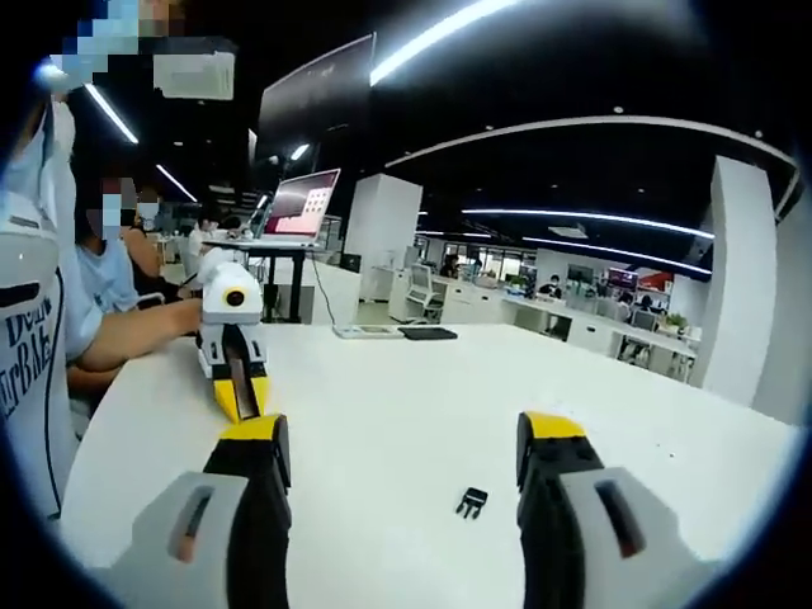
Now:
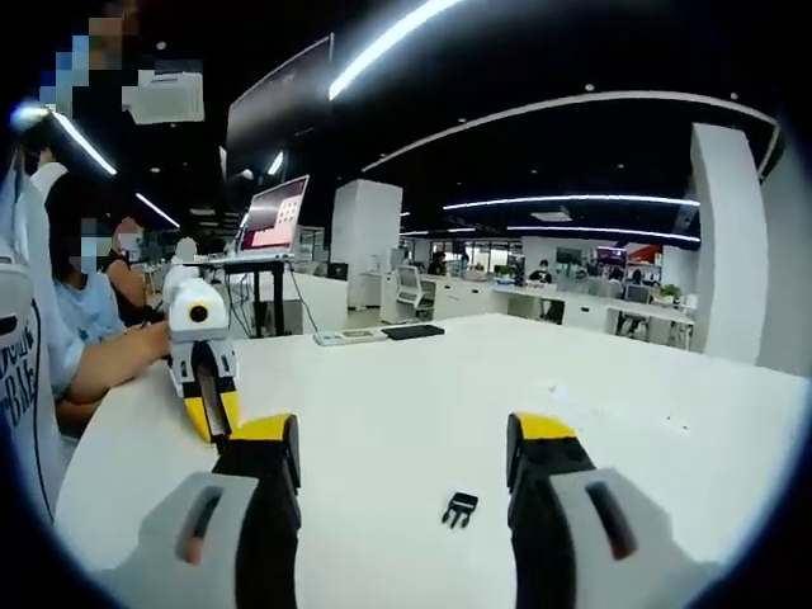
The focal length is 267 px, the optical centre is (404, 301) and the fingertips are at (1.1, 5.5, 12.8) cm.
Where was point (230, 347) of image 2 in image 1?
[260, 332]
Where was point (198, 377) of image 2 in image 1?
[228, 360]
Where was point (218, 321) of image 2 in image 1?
[253, 307]
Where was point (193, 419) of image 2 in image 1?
[221, 401]
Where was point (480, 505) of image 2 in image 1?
[489, 501]
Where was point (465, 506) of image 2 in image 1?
[477, 500]
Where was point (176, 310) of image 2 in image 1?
[213, 292]
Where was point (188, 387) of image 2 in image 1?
[217, 369]
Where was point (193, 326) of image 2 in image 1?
[228, 310]
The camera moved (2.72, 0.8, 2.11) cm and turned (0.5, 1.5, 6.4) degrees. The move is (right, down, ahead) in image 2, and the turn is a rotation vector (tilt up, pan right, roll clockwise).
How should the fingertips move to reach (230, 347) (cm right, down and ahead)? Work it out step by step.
In image 1: (260, 332)
Lens distortion: too large to triangulate
Depth by eye ≈ 25.9 cm
Right of the camera ≈ -20.3 cm
Down from the camera ≈ 5.3 cm
From the fingertips = (right, down, depth) - fingertips = (-20.3, 5.3, 25.9) - (1.1, 5.5, 12.8) = (-21.4, -0.2, 13.1) cm
Between the fingers? no
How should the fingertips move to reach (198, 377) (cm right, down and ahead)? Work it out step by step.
In image 1: (228, 360)
Lens distortion: too large to triangulate
Depth by eye ≈ 21.1 cm
Right of the camera ≈ -21.8 cm
Down from the camera ≈ 8.0 cm
From the fingertips = (right, down, depth) - fingertips = (-21.8, 8.0, 21.1) - (1.1, 5.5, 12.8) = (-22.9, 2.5, 8.3) cm
Between the fingers? no
